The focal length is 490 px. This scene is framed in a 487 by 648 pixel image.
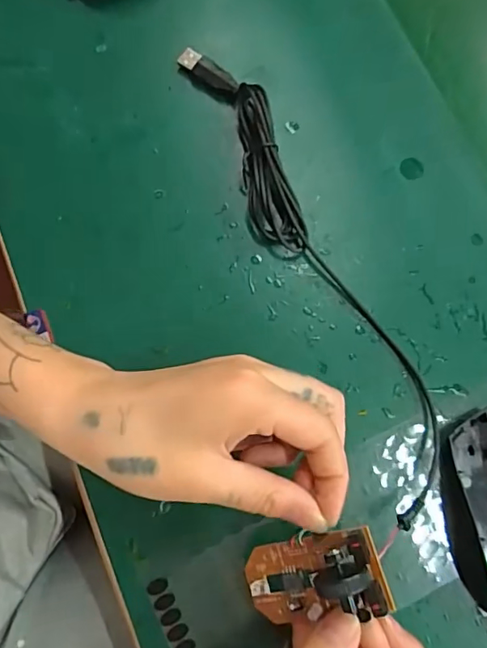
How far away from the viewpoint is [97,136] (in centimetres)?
32.0

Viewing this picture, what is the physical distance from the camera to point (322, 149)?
12.72 inches

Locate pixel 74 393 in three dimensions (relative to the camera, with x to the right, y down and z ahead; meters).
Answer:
(-0.076, 0.032, 0.223)

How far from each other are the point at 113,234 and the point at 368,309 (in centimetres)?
16.1

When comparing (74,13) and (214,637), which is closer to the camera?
(214,637)

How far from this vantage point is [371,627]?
21.8 cm

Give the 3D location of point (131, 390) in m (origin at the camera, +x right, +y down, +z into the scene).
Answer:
(-0.049, 0.029, 0.218)

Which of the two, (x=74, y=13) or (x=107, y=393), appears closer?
(x=107, y=393)

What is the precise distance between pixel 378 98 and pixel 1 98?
25.0 cm

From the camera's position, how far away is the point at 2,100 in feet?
1.07

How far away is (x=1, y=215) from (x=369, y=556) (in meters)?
0.28

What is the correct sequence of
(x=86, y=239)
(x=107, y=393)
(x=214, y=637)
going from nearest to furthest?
(x=107, y=393)
(x=214, y=637)
(x=86, y=239)

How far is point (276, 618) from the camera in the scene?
239 mm

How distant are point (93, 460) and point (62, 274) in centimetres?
13.0

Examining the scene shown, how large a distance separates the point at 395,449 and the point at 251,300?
0.388ft

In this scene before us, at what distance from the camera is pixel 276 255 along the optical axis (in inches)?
11.96

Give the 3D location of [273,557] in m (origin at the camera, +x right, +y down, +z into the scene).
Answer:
(0.014, 0.114, 0.241)

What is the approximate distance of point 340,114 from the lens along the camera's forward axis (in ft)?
1.09

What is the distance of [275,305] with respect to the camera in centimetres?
29.6

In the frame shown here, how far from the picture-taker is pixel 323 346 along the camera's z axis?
0.29m

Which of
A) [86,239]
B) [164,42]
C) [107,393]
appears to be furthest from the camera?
[164,42]

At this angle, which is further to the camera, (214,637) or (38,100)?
(38,100)

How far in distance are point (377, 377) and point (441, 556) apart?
0.10 m
